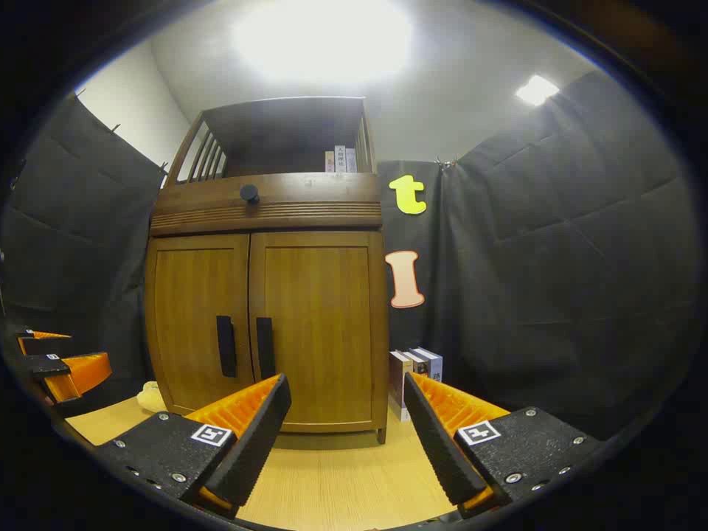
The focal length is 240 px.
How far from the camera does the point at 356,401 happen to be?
43.5 cm

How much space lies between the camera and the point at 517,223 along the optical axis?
0.751 meters

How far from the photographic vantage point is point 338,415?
16.85 inches

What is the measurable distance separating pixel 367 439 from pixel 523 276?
2.565 ft

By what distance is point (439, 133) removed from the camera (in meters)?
1.470

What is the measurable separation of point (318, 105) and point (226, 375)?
93.0cm

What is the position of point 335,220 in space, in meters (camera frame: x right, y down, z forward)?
(-0.037, -0.105, 0.483)

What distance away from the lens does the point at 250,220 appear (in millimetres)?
455

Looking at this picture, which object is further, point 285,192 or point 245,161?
point 245,161

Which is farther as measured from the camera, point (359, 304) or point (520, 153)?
point (520, 153)

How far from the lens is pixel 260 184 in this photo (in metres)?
0.480

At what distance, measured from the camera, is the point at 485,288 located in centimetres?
87.0

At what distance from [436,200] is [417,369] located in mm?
1088

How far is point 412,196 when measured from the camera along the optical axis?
1.303 meters

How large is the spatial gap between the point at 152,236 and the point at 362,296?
1.713 ft

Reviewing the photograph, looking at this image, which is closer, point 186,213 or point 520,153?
point 186,213

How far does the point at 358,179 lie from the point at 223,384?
1.986 feet

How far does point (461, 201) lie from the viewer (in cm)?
112.0

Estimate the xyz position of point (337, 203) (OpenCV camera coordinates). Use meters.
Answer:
(-0.035, -0.151, 0.494)

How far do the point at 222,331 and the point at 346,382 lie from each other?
275 mm

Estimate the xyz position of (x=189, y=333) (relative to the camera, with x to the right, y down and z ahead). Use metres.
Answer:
(-0.349, 0.162, 0.395)
